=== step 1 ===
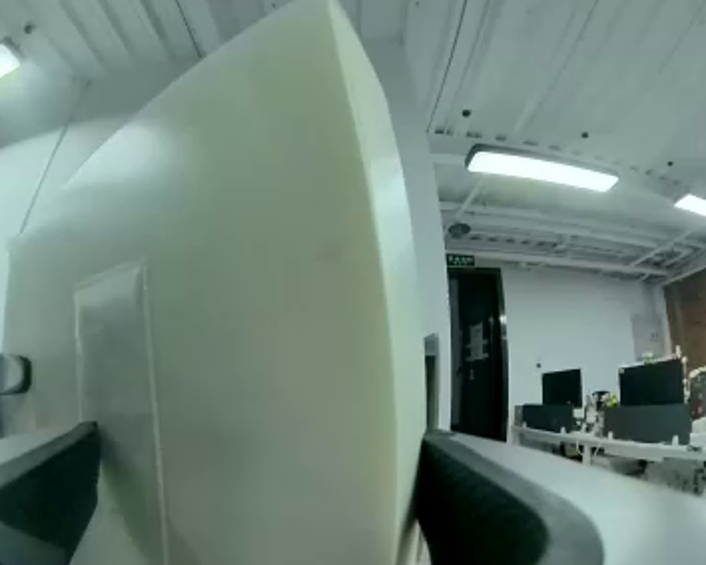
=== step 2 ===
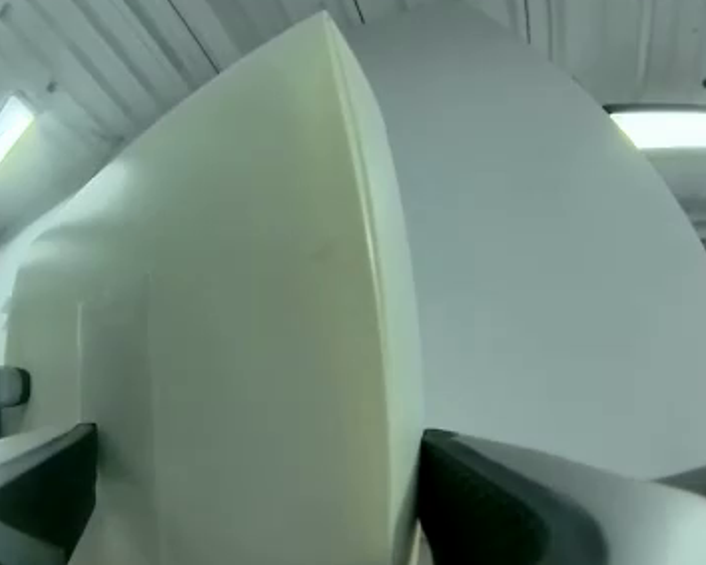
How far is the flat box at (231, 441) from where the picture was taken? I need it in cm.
7.2

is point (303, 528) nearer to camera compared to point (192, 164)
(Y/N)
Y

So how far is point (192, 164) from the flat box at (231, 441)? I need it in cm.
9.4

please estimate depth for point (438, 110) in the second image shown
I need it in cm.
61.0

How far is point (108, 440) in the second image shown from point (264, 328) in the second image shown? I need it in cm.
7.8

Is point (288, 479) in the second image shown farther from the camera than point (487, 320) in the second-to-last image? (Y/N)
N

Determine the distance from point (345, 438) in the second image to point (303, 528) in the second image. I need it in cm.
2.7

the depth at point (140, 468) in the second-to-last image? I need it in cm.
7.6

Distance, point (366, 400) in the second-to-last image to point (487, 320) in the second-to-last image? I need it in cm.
466.4

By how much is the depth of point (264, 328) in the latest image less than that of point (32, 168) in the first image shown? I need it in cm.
93.5

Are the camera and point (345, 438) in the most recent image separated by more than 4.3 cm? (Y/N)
Y

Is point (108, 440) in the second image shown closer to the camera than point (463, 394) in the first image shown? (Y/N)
Y

